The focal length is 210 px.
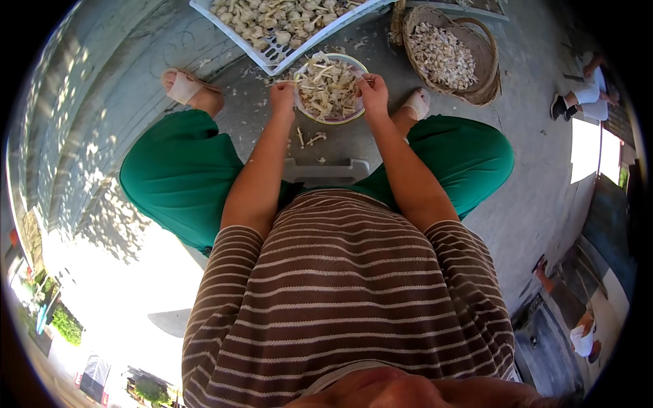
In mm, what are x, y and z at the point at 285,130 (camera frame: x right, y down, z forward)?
(-72, -161, 387)

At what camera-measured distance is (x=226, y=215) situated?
312mm

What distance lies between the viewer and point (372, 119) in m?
0.39

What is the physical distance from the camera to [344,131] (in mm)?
755

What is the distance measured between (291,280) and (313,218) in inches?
4.12

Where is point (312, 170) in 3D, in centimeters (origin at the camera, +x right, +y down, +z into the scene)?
(-3.2, -14.6, 70.6)

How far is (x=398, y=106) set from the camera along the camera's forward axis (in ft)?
2.22

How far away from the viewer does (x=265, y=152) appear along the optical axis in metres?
0.35

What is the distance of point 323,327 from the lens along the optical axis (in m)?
0.17

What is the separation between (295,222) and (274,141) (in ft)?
0.59

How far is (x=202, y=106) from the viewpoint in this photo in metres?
0.48

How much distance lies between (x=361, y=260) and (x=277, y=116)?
1.028 feet

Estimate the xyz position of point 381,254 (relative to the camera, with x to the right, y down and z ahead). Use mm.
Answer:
(65, 46, 221)

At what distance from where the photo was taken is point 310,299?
0.18 metres

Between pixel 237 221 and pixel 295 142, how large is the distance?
0.50 meters

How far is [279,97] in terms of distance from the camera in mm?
398

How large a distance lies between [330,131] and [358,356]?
726 millimetres

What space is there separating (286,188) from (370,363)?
38.1 centimetres
